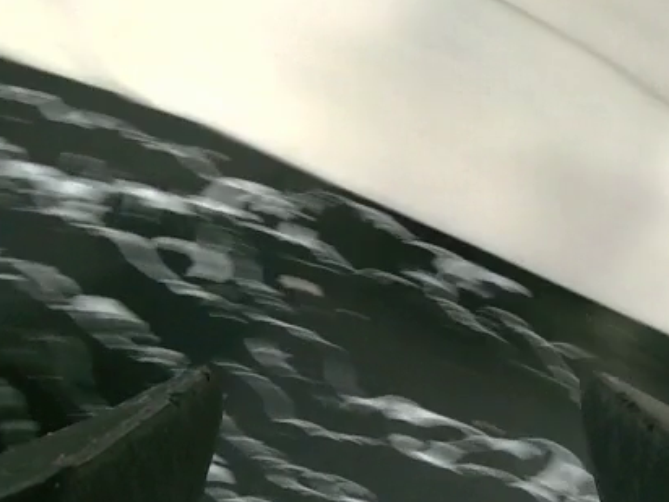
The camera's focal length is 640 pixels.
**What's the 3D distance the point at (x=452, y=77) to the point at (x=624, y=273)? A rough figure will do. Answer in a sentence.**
The 3D distance between the point at (x=452, y=77) and the point at (x=624, y=273) comes to 8 centimetres.

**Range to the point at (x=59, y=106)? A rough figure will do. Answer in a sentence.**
Seen from the camera, the point at (x=59, y=106) lies at a depth of 31 centimetres.

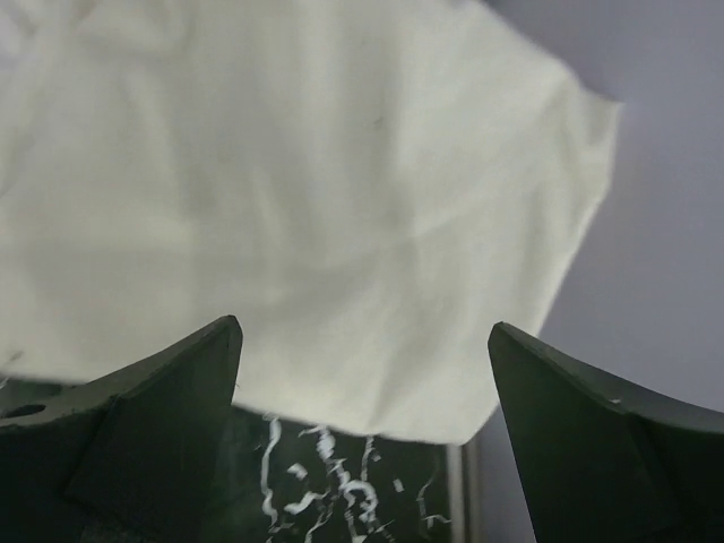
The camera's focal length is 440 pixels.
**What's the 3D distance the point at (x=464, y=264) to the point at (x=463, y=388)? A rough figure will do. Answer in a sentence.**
The 3D distance between the point at (x=464, y=264) and the point at (x=463, y=388) comes to 6 centimetres.

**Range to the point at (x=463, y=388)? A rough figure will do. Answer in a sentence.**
Seen from the camera, the point at (x=463, y=388) lies at a depth of 23 centimetres.

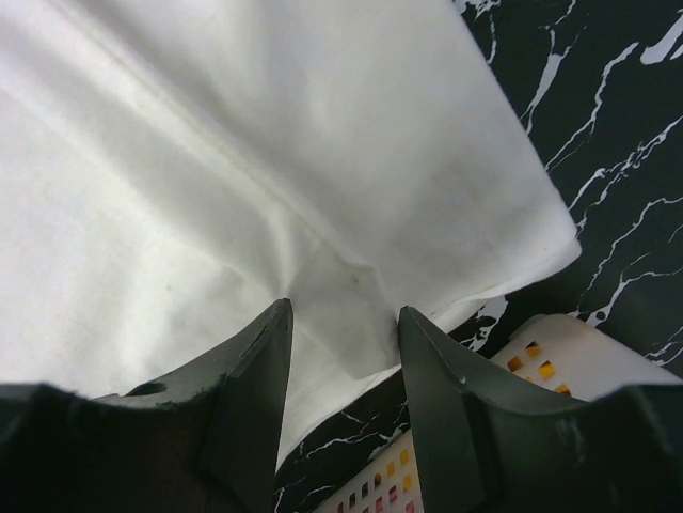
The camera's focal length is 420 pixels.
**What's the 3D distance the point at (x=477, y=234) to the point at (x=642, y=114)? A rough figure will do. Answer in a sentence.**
The 3D distance between the point at (x=477, y=234) and the point at (x=642, y=114) comes to 7 centimetres.

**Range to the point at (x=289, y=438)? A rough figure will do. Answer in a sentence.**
Seen from the camera, the point at (x=289, y=438) lies at a depth of 21 centimetres.

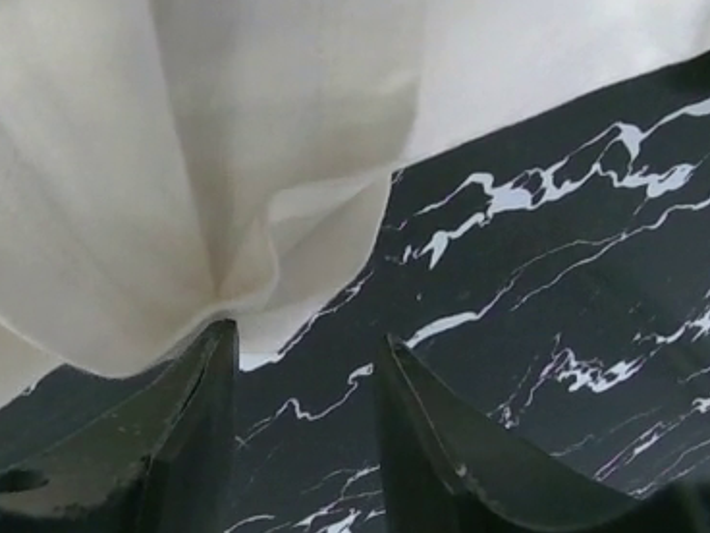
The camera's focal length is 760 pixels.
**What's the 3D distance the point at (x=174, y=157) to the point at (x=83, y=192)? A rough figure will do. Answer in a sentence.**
The 3D distance between the point at (x=174, y=157) and the point at (x=83, y=192) comes to 2 centimetres.

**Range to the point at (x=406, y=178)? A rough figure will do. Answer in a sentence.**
Seen from the camera, the point at (x=406, y=178) lies at a depth of 20 centimetres.

